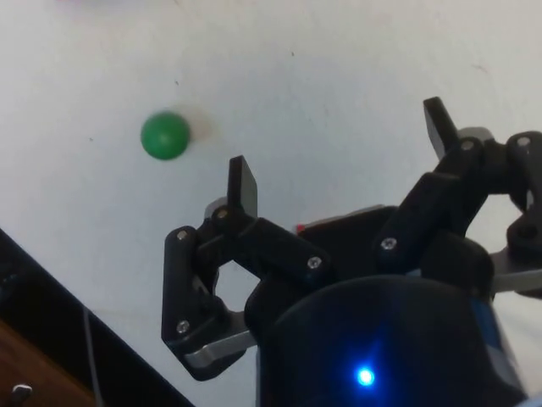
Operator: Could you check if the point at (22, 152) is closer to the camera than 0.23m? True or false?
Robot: False
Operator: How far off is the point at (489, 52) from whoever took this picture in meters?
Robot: 0.419m
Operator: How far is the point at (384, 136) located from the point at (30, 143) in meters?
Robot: 0.346m
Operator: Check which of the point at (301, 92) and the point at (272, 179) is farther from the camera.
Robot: The point at (272, 179)
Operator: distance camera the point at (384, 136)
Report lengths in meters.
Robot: 0.479m
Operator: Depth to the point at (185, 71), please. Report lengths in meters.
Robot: 0.448m
